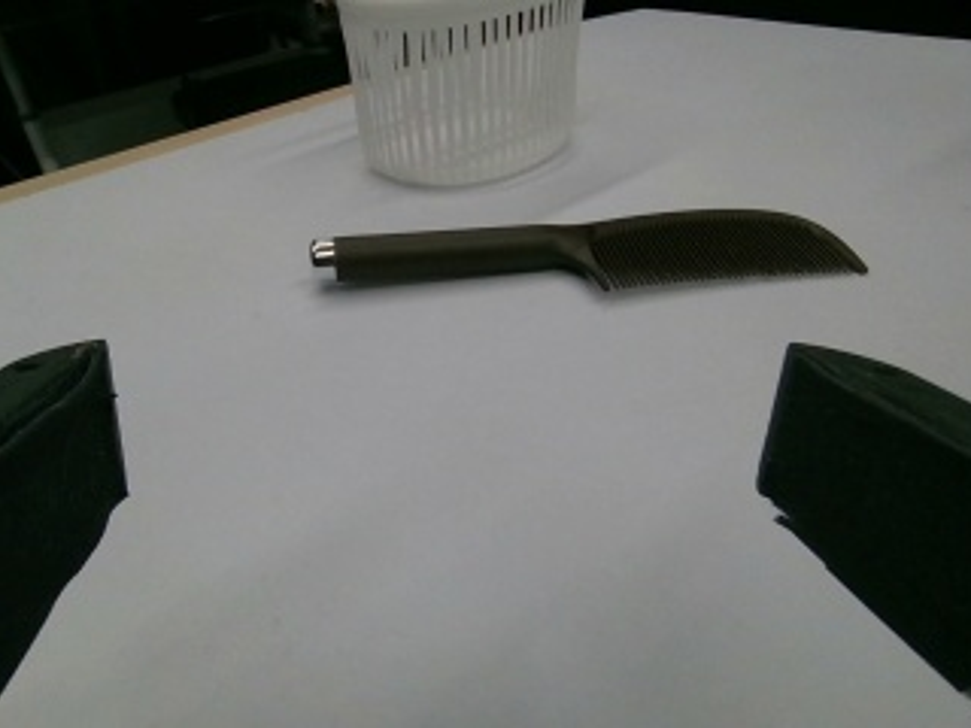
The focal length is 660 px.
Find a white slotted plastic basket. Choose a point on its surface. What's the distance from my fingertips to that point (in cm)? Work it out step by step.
Where the fingertips would meet: pixel (453, 375), depth ≈ 11.2 cm
White slotted plastic basket: pixel (462, 65), depth ≈ 30.8 cm
Forward = object depth − fingertip depth = 30.8 − 11.2 = 19.6 cm
Right of the fingertips ≈ 2.2 cm
Down from the fingertips ≈ -14.2 cm
Total distance = √(forward² + right² + down²) = √(19.6² + 2.2² + (-14.2)²) = 24.3 cm
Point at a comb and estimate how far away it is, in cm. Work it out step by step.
Pixel: (681, 247)
Opposite edges: (336, 273), (835, 236)
Size in pixels = √((835 − 336)² + (273 − 236)²) = 500 px
True size ≈ 20.9 cm
Depth = focal length × true size ÷ size in pixels = 660 × 20.9 ÷ 500 = 27.6 cm
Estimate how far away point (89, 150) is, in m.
1.61
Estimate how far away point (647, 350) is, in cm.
23.0
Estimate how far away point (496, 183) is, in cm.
35.5
